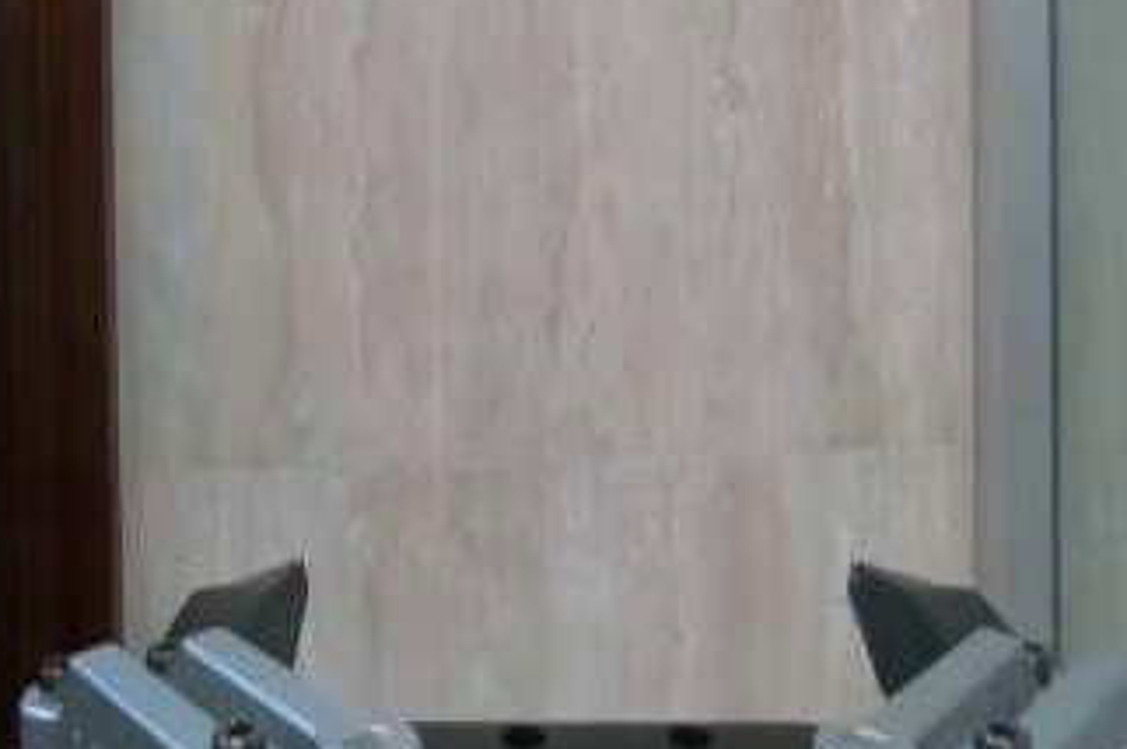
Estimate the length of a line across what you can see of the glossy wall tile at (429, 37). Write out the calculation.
True size ≈ 49.6 cm
Edges: (116, 40), (966, 34)
Apparent size = √((966 − 116)² + (40 − 34)²) = 850 px
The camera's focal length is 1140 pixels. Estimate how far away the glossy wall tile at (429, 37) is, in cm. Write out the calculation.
Depth = focal length × true size ÷ apparent size = 1140 × 49.6 ÷ 850 = 66.5 cm
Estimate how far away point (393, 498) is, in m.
0.652
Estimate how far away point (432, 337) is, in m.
0.654
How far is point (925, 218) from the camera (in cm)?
67.4
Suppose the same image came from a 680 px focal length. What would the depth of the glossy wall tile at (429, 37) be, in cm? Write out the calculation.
Depth = focal length × true size ÷ apparent size = 680 × 49.6 ÷ 850 = 39.7 cm
